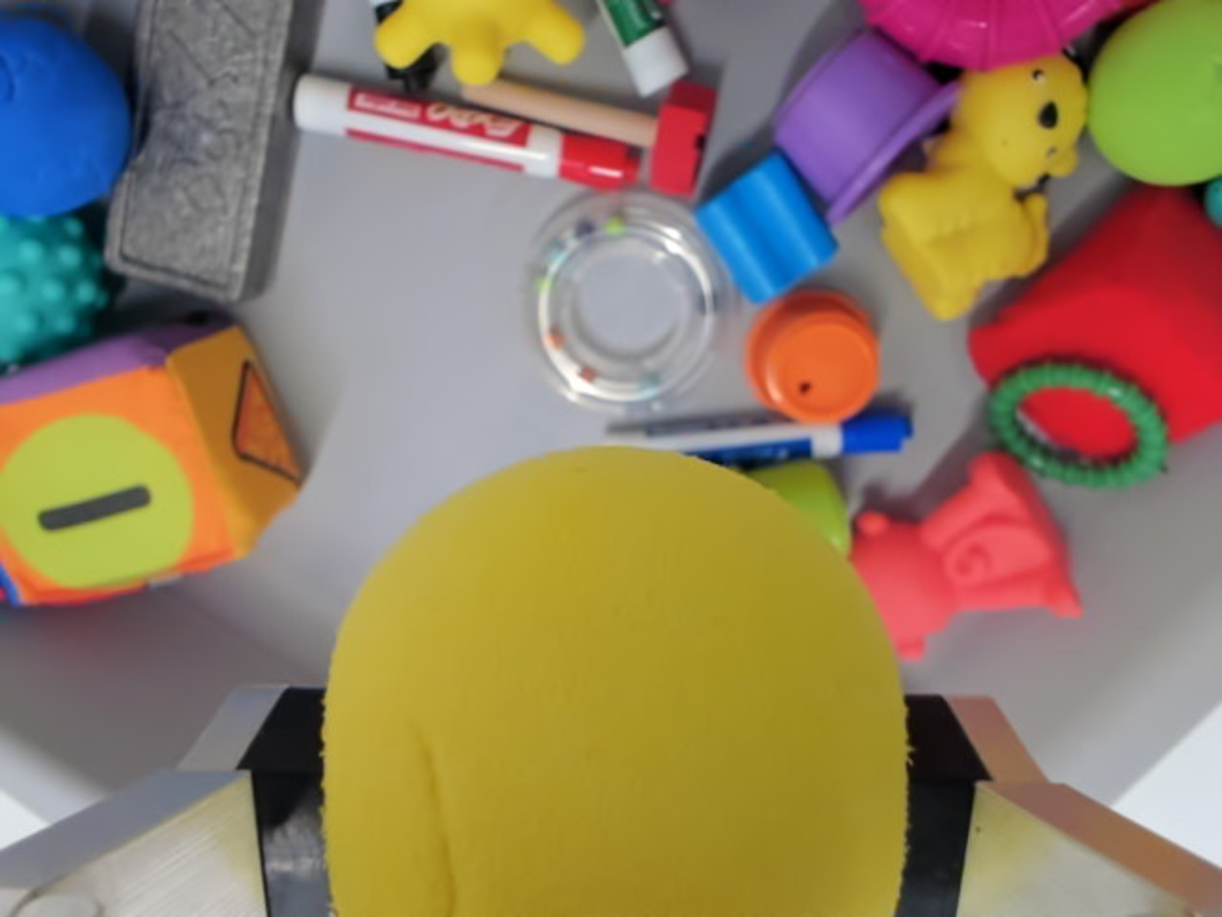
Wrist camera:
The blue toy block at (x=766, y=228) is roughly 1.4 inches across.
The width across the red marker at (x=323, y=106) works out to 0.7 inches.
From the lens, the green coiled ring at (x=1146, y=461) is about 14.1 inches away.
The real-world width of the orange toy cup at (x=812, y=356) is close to 1.9 inches.
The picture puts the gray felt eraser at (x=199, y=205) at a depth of 13.7 inches.
